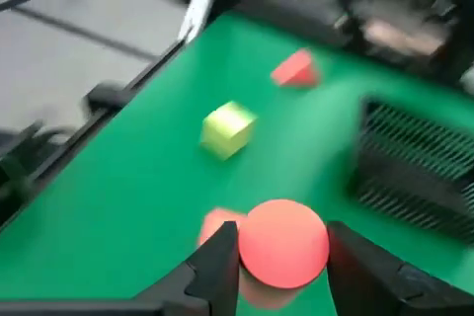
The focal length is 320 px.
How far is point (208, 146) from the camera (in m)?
0.286
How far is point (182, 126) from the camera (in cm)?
30.2
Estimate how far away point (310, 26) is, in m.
0.502
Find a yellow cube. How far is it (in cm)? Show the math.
Position in the image: (226, 129)
Endpoints: (208, 115), (246, 142)
Apparent size = sqrt((246 - 208)**2 + (142 - 115)**2) = 47 px
True size ~ 4.1 cm
Distance from the camera = focal length * true size / apparent size = 320 * 4.1 / 47 = 27.9 cm
